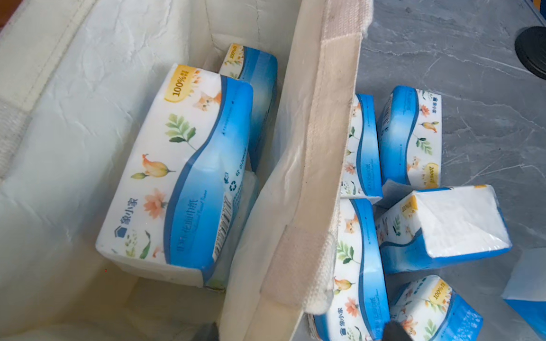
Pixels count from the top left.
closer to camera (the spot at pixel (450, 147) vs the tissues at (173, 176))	The tissues at (173, 176)
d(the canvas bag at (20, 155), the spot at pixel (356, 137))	30.7 centimeters
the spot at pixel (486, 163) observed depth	47.3 centimeters
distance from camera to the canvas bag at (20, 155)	18.7 centimeters
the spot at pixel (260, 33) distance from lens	39.6 centimeters
